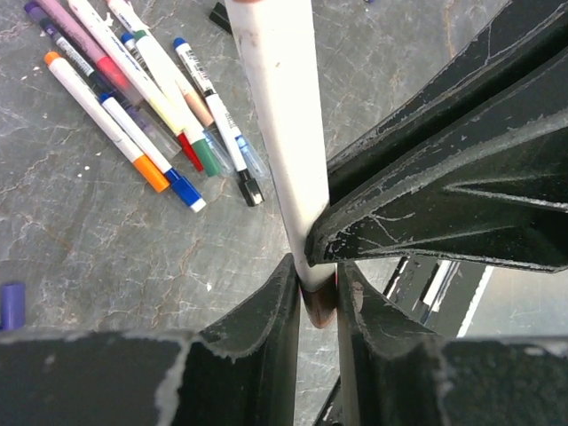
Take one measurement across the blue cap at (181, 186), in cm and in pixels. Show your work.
True span ≈ 3.3 cm
Edges: (167, 170), (195, 202)
Span in pixels = √((195 − 167)² + (202 − 170)²) = 43 px
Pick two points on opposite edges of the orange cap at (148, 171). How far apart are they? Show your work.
True span ≈ 2.9 cm
Edges: (138, 159), (164, 188)
Span in pixels = √((164 − 138)² + (188 − 159)²) = 39 px
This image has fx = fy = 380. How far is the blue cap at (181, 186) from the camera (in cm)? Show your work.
Depth = focal length × true span ÷ span in pixels = 380 × 3.3 ÷ 43 = 29.2 cm
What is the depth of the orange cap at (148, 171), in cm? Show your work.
Depth = focal length × true span ÷ span in pixels = 380 × 2.9 ÷ 39 = 28.3 cm
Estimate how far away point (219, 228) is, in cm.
33.1
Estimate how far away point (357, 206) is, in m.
0.090
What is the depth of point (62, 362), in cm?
3.2
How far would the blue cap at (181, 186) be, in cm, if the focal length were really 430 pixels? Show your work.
Depth = focal length × true span ÷ span in pixels = 430 × 3.3 ÷ 43 = 33.0 cm
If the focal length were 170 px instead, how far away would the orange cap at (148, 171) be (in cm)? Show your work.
Depth = focal length × true span ÷ span in pixels = 170 × 2.9 ÷ 39 = 12.6 cm
